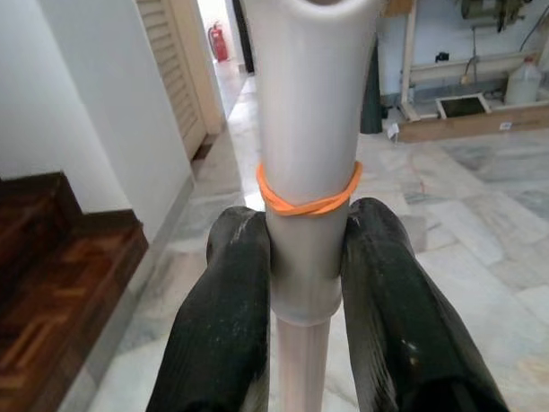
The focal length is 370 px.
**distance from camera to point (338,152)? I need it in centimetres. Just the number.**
7.1

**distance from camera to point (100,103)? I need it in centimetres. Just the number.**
105.6

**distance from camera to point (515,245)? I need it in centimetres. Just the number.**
107.5

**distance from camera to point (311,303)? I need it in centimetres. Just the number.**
9.8

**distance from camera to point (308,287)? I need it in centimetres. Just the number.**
9.4

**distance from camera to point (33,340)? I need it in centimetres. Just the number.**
85.1

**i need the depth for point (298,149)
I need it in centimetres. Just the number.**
7.0

